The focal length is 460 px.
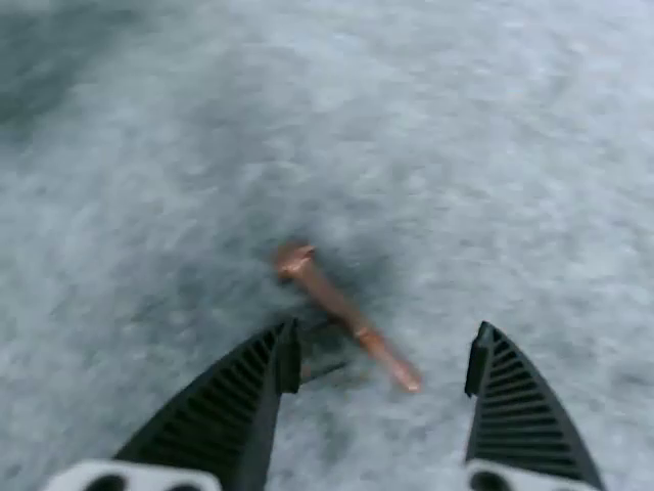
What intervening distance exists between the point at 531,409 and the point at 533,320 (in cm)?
9.9

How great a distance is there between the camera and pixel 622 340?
183mm

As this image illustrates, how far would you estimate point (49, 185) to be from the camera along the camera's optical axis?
198 mm

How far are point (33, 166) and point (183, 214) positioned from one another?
70mm

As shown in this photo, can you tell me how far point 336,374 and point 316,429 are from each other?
0.02 metres

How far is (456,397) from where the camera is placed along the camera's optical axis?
17.2cm

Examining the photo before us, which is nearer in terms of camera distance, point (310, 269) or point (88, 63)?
point (310, 269)

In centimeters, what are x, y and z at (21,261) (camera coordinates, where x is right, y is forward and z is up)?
(-12.6, 18.5, -0.6)

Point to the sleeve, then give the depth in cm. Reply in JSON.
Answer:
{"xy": [324, 353], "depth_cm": 17.6}

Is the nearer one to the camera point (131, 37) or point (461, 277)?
point (461, 277)

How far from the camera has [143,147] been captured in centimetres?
20.7

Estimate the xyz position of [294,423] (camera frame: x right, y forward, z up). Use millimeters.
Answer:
(-16, 167, -64)

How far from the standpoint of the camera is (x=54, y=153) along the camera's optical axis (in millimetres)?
204

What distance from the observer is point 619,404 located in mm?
174

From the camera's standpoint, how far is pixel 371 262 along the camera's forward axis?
0.627ft

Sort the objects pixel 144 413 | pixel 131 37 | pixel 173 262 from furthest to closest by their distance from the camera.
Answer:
pixel 131 37
pixel 173 262
pixel 144 413

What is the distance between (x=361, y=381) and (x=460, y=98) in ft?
0.47

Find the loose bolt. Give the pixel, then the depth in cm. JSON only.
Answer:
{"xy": [341, 313], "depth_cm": 18.0}

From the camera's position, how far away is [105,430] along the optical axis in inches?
6.43
